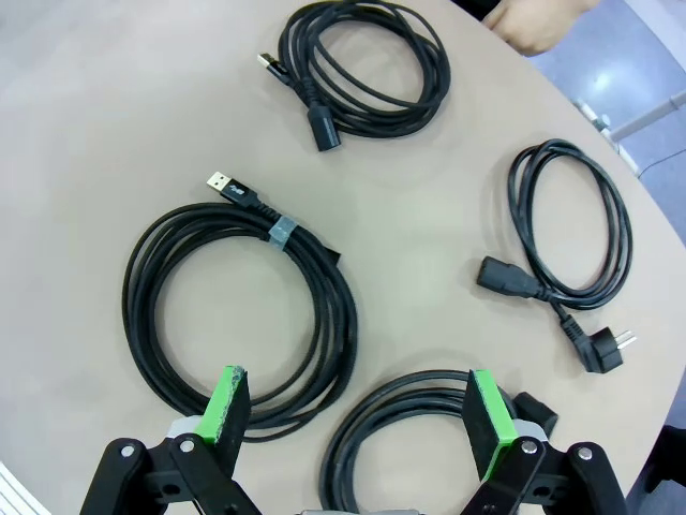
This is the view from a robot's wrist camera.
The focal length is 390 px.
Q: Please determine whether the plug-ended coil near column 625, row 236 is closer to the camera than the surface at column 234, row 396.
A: nope
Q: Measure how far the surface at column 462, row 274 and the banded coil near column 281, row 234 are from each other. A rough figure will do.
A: roughly 0.14 m
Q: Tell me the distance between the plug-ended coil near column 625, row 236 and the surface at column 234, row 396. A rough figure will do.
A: roughly 0.38 m
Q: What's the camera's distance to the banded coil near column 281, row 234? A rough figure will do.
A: roughly 0.24 m
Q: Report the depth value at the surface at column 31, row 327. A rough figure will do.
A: roughly 0.22 m
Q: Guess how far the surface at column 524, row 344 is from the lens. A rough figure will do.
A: roughly 0.28 m
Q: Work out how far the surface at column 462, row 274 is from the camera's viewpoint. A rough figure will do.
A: roughly 0.28 m
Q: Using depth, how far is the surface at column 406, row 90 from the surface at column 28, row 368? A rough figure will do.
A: roughly 0.37 m
